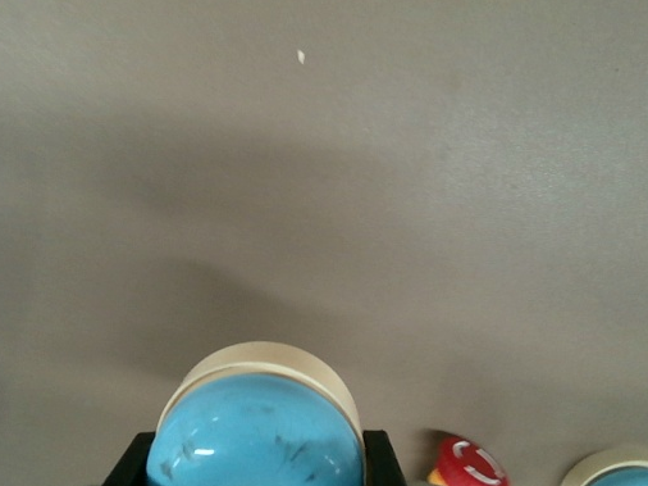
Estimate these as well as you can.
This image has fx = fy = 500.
Input: Are the camera and the bell at pixel (254, 473) separated by more than 7 centimeters? Return a boolean.
Output: True
Input: How far off is the red button at pixel (470, 471) from whoever took this picture, in cm?
Output: 23.8 centimeters.
Input: What's the distance from my viewpoint to the surface at (319, 402), in cm?
Output: 12.5 centimeters.
Input: Give me the range from the camera to the surface at (336, 10). (in cm)
Output: 23.3 centimeters.
Input: How far away does the surface at (436, 86) sit from the point where this was shot, in cm?
Output: 23.6 centimeters.
Input: Guess how far the surface at (135, 77) is from the lens. (in cm)
Output: 24.1 centimeters.
Input: The surface at (615, 253) is how far from the camera, in cm?
Output: 24.5 centimeters.
